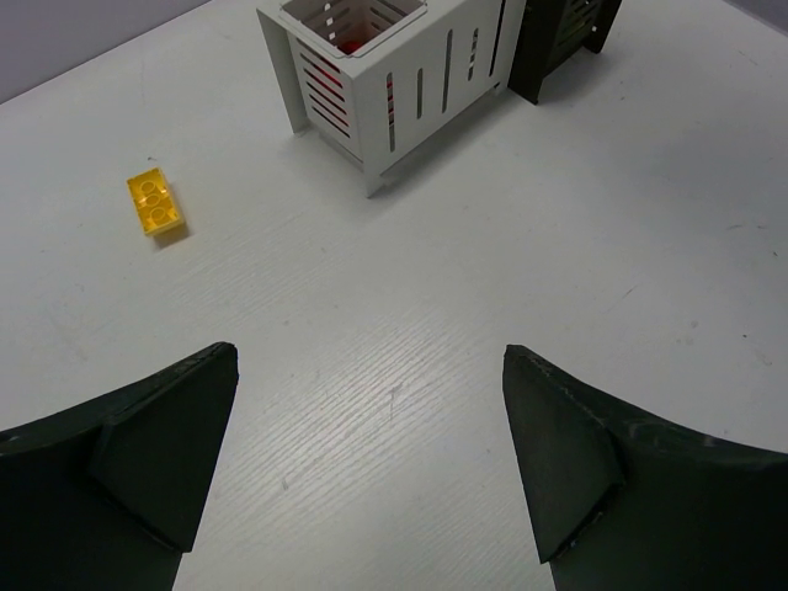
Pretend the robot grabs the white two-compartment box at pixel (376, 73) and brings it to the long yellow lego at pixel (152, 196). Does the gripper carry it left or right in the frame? left
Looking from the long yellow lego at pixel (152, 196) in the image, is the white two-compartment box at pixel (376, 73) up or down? up
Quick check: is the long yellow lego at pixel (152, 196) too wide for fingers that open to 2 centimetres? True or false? true
